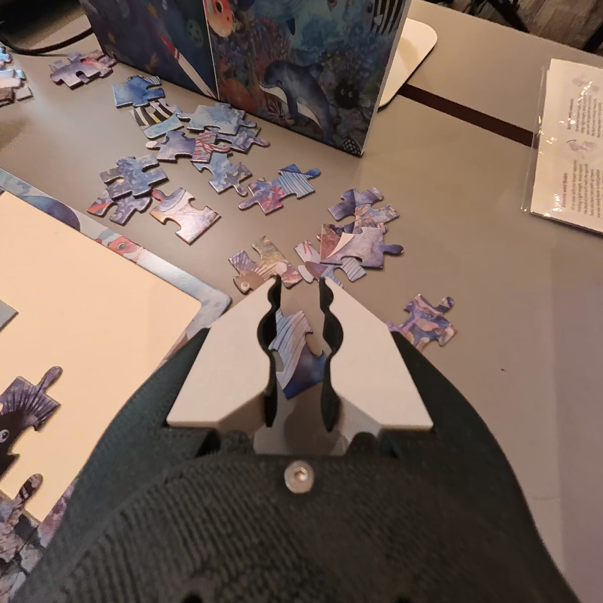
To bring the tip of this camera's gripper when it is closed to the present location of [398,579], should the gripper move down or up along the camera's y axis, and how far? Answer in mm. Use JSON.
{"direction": "down", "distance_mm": 57}

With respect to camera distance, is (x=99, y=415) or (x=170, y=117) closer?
(x=99, y=415)

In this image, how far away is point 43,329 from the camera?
6.62 inches

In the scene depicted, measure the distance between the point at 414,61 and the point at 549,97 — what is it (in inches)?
5.40

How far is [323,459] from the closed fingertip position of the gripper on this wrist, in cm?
11.1

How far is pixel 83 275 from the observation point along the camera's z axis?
0.183m

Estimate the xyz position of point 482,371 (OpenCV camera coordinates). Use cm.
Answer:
(11.5, 4.5, 16.1)

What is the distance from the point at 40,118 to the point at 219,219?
217mm

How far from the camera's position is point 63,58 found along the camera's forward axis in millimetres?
270

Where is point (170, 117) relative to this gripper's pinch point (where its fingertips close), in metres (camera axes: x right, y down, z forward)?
(-0.125, -0.161, 0.088)

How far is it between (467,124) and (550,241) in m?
0.134

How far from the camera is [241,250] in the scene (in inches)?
7.59

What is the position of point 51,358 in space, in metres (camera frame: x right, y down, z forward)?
(-0.160, 0.037, 0.162)

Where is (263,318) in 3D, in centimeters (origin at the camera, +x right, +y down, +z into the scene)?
(-1.5, 0.7, 9.9)

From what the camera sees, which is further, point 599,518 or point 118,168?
point 118,168

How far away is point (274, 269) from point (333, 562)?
6.35 inches

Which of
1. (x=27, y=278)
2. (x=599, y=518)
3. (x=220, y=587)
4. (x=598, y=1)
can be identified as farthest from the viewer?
(x=598, y=1)

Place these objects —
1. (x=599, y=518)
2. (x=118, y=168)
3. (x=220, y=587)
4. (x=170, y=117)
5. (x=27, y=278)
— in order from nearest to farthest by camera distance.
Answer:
(x=220, y=587) → (x=599, y=518) → (x=27, y=278) → (x=118, y=168) → (x=170, y=117)

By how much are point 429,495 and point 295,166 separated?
23.3cm

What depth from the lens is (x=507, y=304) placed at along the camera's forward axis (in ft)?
0.580

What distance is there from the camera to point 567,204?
203 mm

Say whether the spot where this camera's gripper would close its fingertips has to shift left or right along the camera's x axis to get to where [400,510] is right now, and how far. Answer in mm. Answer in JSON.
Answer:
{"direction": "right", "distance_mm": 18}

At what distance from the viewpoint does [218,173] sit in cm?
21.7

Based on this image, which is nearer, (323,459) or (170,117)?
(323,459)

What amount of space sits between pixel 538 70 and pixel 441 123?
0.463 feet

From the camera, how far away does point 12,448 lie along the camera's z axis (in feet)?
0.472

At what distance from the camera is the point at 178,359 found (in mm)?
81
